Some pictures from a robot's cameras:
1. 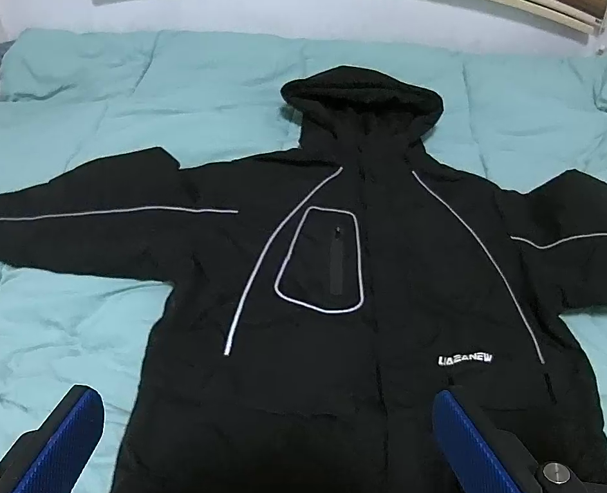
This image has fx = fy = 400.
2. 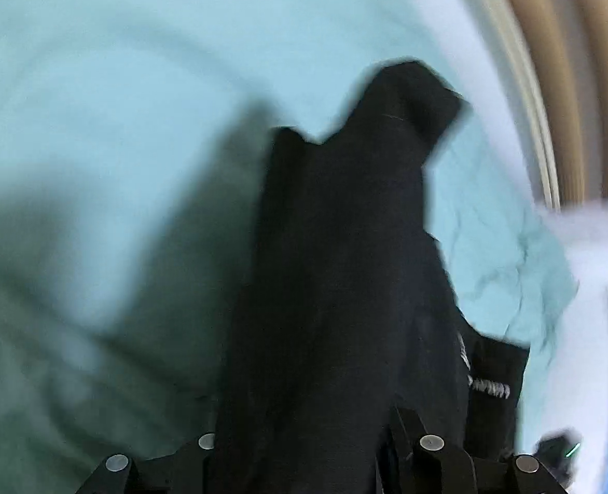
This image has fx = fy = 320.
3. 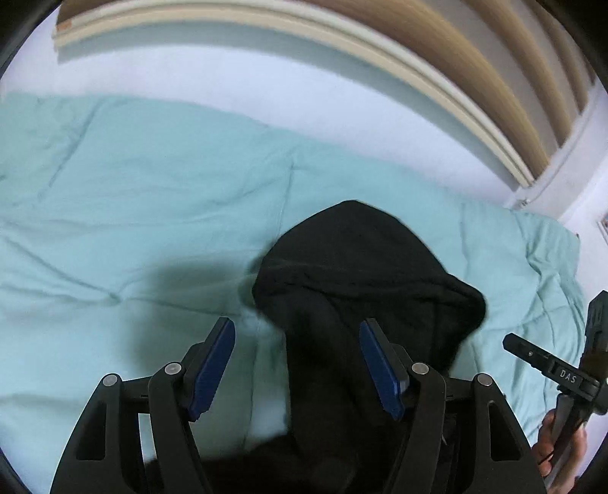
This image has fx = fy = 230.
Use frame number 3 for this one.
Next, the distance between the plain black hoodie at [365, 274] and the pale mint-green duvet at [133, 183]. 10.4 inches
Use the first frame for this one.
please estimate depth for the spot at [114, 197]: 20.0 inches
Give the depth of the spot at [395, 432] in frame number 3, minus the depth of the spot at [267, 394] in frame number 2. 2.9 inches
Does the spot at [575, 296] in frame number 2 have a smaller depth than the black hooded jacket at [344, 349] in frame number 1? no
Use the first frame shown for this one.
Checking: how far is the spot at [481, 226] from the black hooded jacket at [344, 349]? 11.4 inches
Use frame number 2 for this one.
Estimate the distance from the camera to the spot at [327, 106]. 11.3 inches
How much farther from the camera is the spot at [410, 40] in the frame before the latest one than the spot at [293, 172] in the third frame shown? 8.2 inches
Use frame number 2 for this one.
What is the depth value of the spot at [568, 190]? 33.3 inches
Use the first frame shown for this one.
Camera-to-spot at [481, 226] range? 21.5 inches
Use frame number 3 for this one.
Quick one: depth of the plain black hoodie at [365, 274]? 7.9 inches
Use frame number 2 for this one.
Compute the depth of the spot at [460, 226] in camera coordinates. 23.5 inches
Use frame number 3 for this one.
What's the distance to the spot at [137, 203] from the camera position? 7.7 inches
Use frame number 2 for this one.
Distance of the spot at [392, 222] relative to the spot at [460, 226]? 22.1 inches
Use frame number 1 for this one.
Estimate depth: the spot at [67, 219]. 19.4 inches
